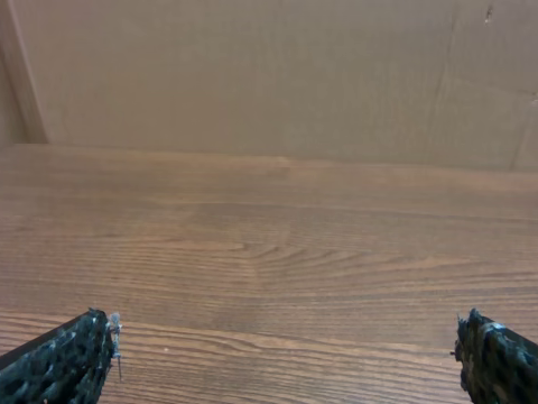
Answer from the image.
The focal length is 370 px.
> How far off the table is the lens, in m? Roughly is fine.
It's 0.25 m up.
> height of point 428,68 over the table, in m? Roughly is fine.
It's 0.15 m up.
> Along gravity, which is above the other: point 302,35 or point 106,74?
It's point 302,35.
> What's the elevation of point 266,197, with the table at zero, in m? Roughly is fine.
Its height is 0.00 m.
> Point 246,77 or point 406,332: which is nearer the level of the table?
Point 406,332 is lower.
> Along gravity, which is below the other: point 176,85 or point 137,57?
Point 176,85 is lower.
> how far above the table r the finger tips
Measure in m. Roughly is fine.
I'd estimate 0.17 m.
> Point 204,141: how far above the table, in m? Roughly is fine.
It's 0.02 m up.
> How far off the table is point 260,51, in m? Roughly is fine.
Its height is 0.17 m.
